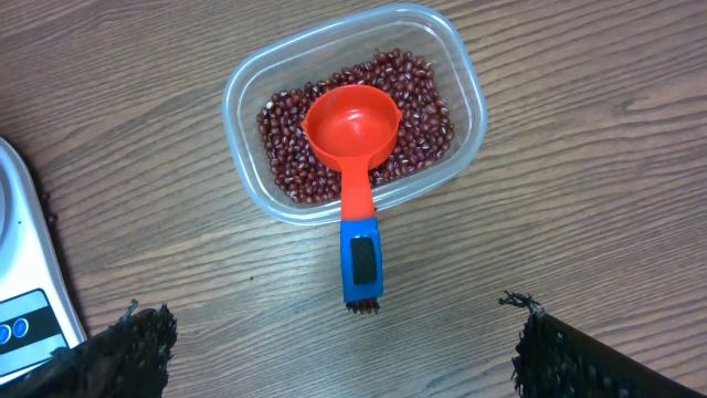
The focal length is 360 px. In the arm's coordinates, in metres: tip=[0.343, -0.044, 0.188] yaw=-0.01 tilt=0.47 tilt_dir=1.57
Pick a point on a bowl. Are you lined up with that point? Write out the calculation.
Bowl: pixel (409, 27)
Where the gripper would land: (351, 268)
Error right in the image ≈ 0.036 m
Error up in the image ≈ 0.152 m
Image right, in the arm's axes = (cos(yaw), sin(yaw)) = (cos(-0.01), sin(-0.01)) = (1.000, -0.010)
Image up, in the arm's axes = (-sin(yaw), cos(yaw)) = (0.010, 1.000)
Move = error right × image right + error up × image up = 0.036 × (1.000, -0.010) + 0.152 × (0.010, 1.000) = (0.038, 0.152) m
Goal = tip + move = (0.343, -0.044) + (0.038, 0.152) = (0.381, 0.108) m
Distance to move = √(0.038² + 0.152²) = 0.157 m
Lined up (within 0.02 m)? 0.157 ≥ 0.02, so no
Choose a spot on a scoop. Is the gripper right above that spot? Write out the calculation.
Scoop: pixel (349, 123)
Where the gripper would land: (351, 268)
Error right in the image ≈ -0.003 m
Error up in the image ≈ 0.096 m
Image right, in the arm's axes = (cos(yaw), sin(yaw)) = (cos(-0.01), sin(-0.01)) = (1.000, -0.010)
Image up, in the arm's axes = (-sin(yaw), cos(yaw)) = (0.010, 1.000)
Move = error right × image right + error up × image up = -0.003 × (1.000, -0.010) + 0.096 × (0.010, 1.000) = (-0.002, 0.096) m
Goal = tip + move = (0.343, -0.044) + (-0.002, 0.096) = (0.341, 0.052) m
Distance to move = √((-0.002)² + 0.096²) = 0.096 m
Lined up (within 0.02 m)? 0.096 ≥ 0.02, so no
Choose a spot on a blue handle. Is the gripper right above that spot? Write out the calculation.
Blue handle: pixel (361, 254)
Where the gripper would land: (351, 268)
Error right in the image ≈ 0.005 m
Error up in the image ≈ 0.007 m
Image right, in the arm's axes = (cos(yaw), sin(yaw)) = (cos(-0.01), sin(-0.01)) = (1.000, -0.010)
Image up, in the arm's axes = (-sin(yaw), cos(yaw)) = (0.010, 1.000)
Move = error right × image right + error up × image up = 0.005 × (1.000, -0.010) + 0.007 × (0.010, 1.000) = (0.005, 0.007) m
Goal = tip + move = (0.343, -0.044) + (0.005, 0.007) = (0.348, -0.037) m
Distance to move = √(0.005² + 0.007²) = 0.009 m
Lined up (within 0.02 m)? 0.009 < 0.02, so yes
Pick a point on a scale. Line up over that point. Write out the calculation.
Scale: pixel (40, 326)
Where the gripper would land: (351, 268)
Error right in the image ≈ -0.241 m
Error up in the image ≈ -0.059 m
Image right, in the arm's axes = (cos(yaw), sin(yaw)) = (cos(-0.01), sin(-0.01)) = (1.000, -0.010)
Image up, in the arm's axes = (-sin(yaw), cos(yaw)) = (0.010, 1.000)
Move = error right × image right + error up × image up = -0.241 × (1.000, -0.010) + (-0.059) × (0.010, 1.000) = (-0.242, -0.057) m
Goal = tip + move = (0.343, -0.044) + (-0.242, -0.057) = (0.101, -0.101) m
Distance to move = √((-0.242)² + (-0.057)²) = 0.249 m
Lined up already (within 0.02 m)? 0.249 ≥ 0.02, so no
